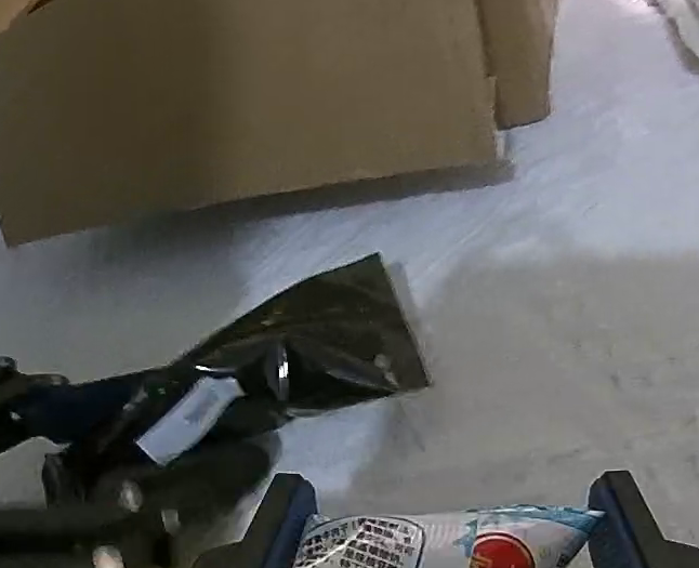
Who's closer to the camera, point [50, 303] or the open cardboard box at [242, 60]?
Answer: open cardboard box at [242, 60]
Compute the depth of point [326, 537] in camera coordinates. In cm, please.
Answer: 10
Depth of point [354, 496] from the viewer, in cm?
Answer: 18
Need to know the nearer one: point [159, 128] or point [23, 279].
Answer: point [159, 128]
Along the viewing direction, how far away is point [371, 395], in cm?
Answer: 18
